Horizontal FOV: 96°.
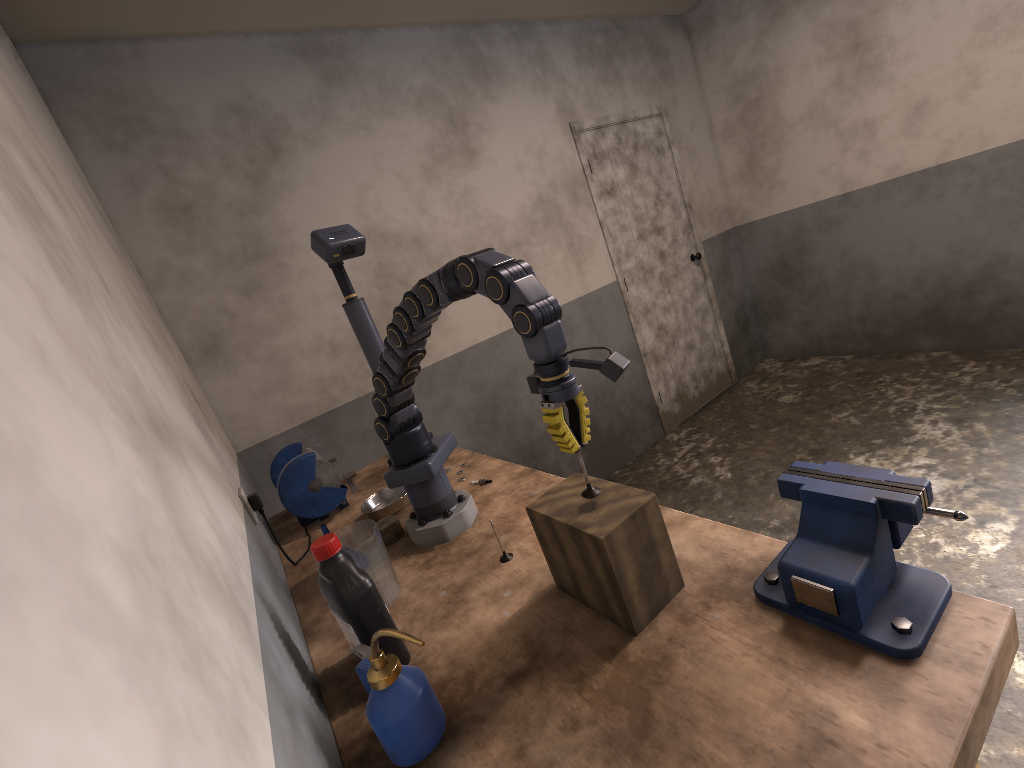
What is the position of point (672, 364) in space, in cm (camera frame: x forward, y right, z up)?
(316.8, 110.8, 13.5)

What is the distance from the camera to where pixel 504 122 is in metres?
2.445

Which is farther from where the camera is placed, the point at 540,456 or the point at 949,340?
the point at 949,340

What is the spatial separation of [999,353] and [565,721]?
343.9cm

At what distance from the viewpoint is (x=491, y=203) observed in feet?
7.893

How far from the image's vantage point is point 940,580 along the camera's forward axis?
510 millimetres

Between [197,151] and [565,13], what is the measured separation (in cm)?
210.3

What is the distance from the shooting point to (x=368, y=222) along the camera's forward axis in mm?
2072

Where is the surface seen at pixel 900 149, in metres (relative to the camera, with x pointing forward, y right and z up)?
(2.608, 2.209, 1.333)

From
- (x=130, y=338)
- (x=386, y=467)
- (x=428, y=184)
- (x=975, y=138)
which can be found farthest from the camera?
(x=975, y=138)

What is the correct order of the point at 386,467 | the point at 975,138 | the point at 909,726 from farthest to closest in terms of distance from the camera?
the point at 975,138
the point at 386,467
the point at 909,726

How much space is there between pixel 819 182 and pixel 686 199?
808mm

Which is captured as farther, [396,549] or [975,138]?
[975,138]

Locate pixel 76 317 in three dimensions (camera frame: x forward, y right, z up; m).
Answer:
(0.452, -0.429, 0.066)

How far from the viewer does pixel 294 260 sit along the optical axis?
191.3cm

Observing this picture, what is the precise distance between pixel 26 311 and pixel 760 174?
12.645ft

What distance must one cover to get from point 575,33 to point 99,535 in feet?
10.848

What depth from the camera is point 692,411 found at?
3.284m

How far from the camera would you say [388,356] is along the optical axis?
0.882 meters

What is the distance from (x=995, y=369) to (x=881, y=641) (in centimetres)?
299.2

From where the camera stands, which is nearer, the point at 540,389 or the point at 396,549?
the point at 540,389

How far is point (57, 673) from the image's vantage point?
0.535ft

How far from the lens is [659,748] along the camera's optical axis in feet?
1.525
